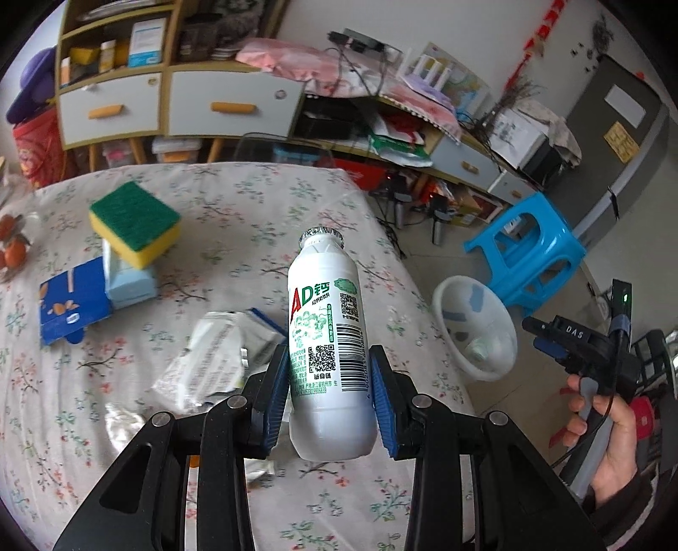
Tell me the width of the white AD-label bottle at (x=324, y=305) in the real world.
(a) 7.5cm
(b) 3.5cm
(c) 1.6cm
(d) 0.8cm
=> b
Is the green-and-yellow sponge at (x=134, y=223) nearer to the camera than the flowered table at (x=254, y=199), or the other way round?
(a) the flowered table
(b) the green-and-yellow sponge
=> b
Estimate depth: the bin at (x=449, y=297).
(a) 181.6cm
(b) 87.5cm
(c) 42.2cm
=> c
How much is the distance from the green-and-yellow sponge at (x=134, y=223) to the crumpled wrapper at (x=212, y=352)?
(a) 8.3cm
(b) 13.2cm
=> b
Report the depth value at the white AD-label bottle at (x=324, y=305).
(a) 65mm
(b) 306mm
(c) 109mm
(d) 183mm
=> c
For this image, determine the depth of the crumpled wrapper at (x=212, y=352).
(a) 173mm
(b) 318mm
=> a
